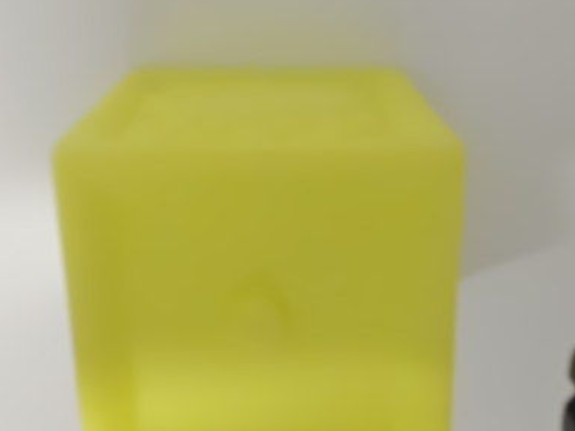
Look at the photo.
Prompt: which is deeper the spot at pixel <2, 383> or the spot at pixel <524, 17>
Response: the spot at pixel <2, 383>

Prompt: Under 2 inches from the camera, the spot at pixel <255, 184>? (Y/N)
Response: N

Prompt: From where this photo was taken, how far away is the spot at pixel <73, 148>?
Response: 3.7 inches

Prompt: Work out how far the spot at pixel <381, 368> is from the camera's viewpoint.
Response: 4.3 inches

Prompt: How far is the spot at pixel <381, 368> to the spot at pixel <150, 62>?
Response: 2.8 inches

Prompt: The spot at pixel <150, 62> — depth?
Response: 5.6 inches

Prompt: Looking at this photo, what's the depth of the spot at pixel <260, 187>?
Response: 3.8 inches

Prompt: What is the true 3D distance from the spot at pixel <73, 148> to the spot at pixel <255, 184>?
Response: 0.9 inches

